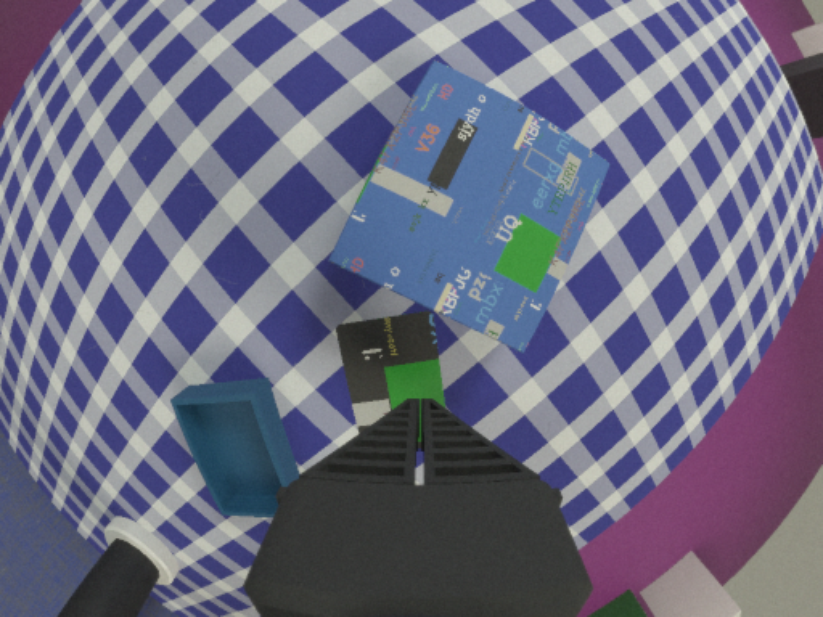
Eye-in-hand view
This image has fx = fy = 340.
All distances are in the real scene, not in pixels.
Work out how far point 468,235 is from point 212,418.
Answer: 19.0 cm.
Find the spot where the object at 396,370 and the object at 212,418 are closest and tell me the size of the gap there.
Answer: 4.7 cm.
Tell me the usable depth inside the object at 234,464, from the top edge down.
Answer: 2.0 cm.
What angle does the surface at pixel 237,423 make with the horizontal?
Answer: 0 degrees.
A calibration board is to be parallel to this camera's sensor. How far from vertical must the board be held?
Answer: 79 degrees.
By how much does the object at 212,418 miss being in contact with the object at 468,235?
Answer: 8.3 cm.
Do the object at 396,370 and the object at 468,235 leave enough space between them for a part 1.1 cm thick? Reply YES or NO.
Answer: NO.
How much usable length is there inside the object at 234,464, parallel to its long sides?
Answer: 8.4 cm.
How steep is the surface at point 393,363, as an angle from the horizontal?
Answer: 0 degrees.
